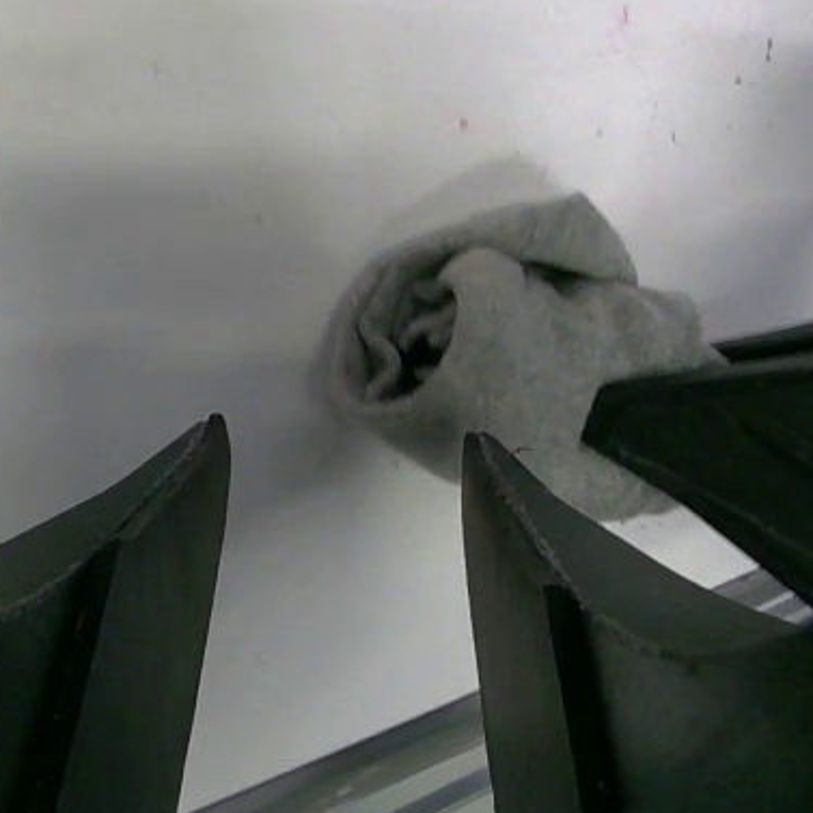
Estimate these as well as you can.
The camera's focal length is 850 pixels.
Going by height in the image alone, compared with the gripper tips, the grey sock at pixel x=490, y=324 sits higher.
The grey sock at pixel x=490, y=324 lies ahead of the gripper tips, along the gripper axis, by 0.028 meters.
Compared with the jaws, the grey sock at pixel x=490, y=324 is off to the right.
